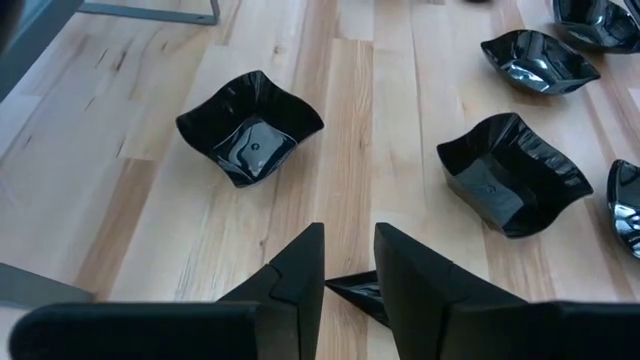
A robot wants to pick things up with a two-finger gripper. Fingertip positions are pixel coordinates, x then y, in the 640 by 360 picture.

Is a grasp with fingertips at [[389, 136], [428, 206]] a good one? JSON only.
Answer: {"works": false, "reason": "slips"}

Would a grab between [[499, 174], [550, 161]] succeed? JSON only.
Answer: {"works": true}

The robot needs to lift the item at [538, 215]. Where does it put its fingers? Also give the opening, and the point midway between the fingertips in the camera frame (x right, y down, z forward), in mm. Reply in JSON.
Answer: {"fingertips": [[447, 120], [491, 185]], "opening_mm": 69, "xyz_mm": [123, -27, 270]}

